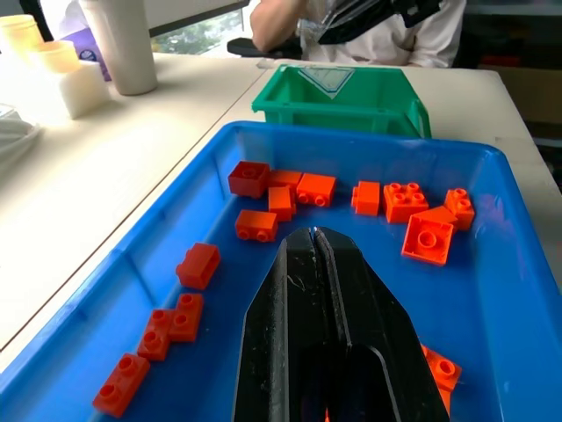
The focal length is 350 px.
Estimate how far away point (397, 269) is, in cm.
24.5
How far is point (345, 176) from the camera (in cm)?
31.5
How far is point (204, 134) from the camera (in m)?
0.441
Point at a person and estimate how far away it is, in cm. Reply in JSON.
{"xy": [373, 53], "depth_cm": 84.1}
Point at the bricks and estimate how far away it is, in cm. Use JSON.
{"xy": [255, 225], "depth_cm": 27.0}
